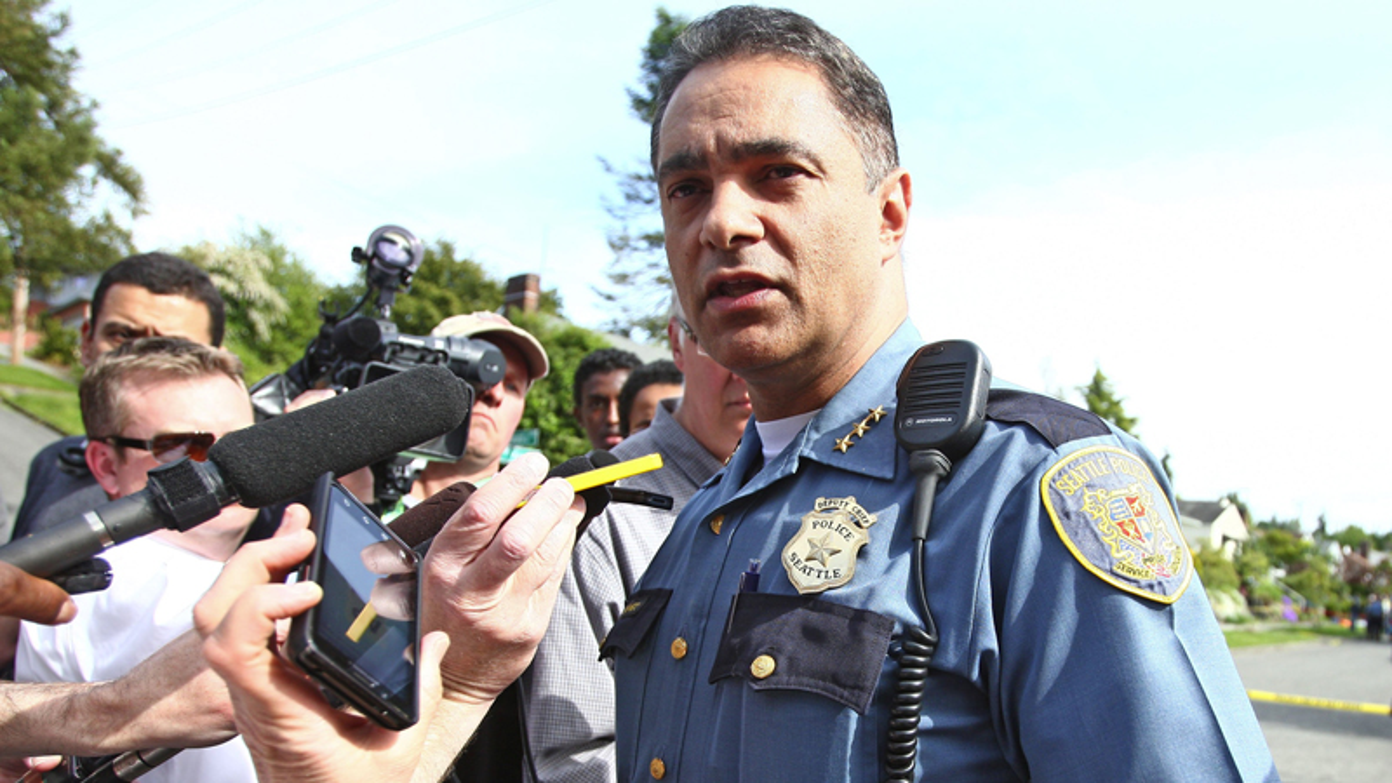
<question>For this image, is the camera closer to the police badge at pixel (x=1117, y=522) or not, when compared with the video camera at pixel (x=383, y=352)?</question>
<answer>yes</answer>
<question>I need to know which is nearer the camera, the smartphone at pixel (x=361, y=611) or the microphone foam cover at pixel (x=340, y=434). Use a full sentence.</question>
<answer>Of the smartphone at pixel (x=361, y=611) and the microphone foam cover at pixel (x=340, y=434), the one in front from the camera's view is the smartphone.</answer>
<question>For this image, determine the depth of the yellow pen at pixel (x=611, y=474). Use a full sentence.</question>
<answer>Along the camera's viewing axis, the yellow pen at pixel (x=611, y=474) is 79.7 cm out.</answer>
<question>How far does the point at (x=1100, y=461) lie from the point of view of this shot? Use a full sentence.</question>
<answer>Along the camera's viewing axis, the point at (x=1100, y=461) is 70.6 cm out.</answer>
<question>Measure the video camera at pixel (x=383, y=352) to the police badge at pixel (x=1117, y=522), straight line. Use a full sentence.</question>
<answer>Measured in 3D, the distance from the video camera at pixel (x=383, y=352) to the police badge at pixel (x=1117, y=522) is 86.7 cm.</answer>
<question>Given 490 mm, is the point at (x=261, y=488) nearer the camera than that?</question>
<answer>no</answer>
